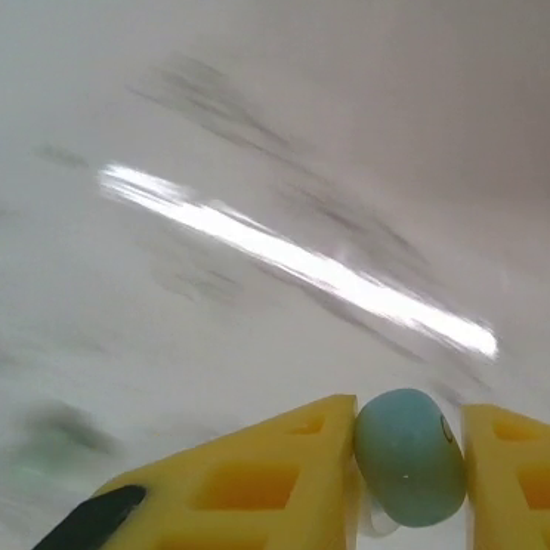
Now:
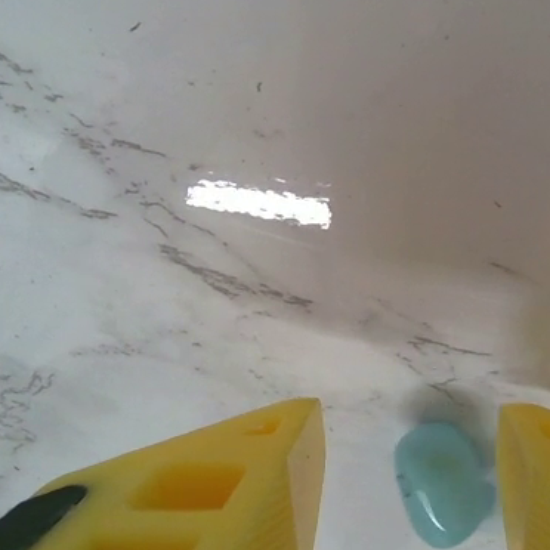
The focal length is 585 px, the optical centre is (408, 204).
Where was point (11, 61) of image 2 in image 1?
[408, 245]
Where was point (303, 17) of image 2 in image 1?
out of view
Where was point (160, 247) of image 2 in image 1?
[440, 385]
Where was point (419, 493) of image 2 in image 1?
out of view
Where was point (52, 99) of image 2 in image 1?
[423, 276]
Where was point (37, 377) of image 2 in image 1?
hidden
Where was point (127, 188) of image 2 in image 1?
[442, 343]
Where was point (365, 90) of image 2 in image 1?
out of view
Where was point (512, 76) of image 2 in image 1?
out of view
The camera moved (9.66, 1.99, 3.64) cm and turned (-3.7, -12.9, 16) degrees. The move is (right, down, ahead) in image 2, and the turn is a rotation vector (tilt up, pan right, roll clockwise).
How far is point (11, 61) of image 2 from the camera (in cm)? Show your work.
In image 1: (408, 245)
Lens distortion: small
Without the rotation = (408, 245) rotated by (3.7, 12.9, -16) degrees = (547, 188)
Disparity in x = 547 - 11 = 536 px
Pixels from centre = 547 - 408 = 139 px
Depth = (focal length × move right - pixels from centre × move ahead) / disparity = (585 × 9.66 - 139 × 3.64) / 536 = (5651.1 - 505.96) / 536 = 5145.14 / 536 = 9.6 cm
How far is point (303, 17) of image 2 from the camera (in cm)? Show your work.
In image 1: out of view, so can't triangulate
Estimated depth ≈ 8.2 cm
